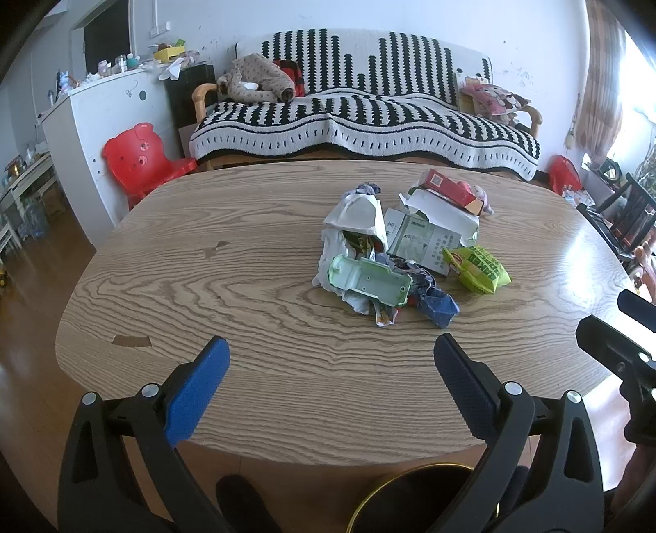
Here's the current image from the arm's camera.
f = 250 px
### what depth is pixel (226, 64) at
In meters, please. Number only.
1.163

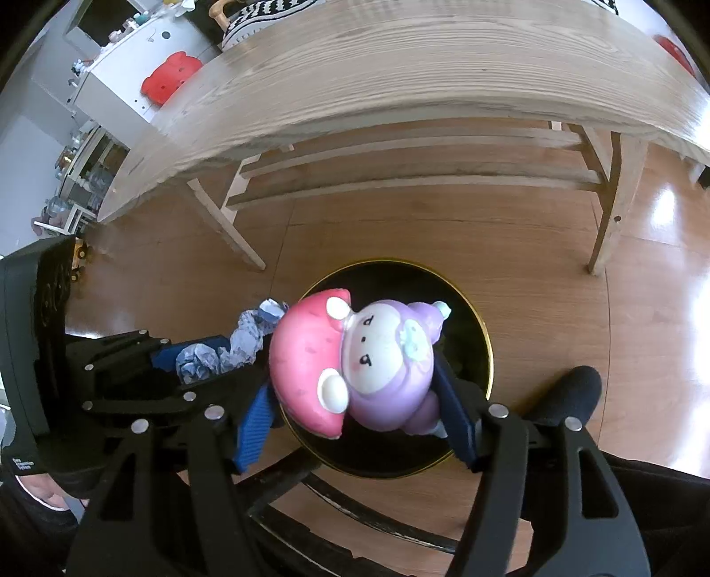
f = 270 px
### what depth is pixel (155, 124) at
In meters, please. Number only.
0.391

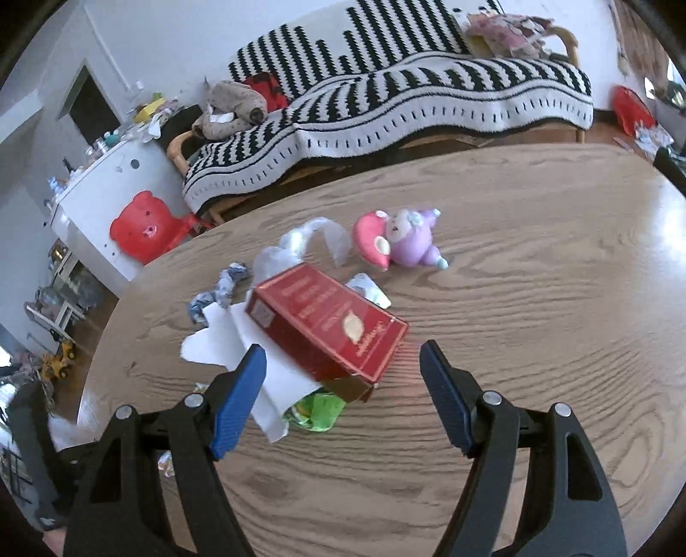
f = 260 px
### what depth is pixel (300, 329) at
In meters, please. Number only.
0.140

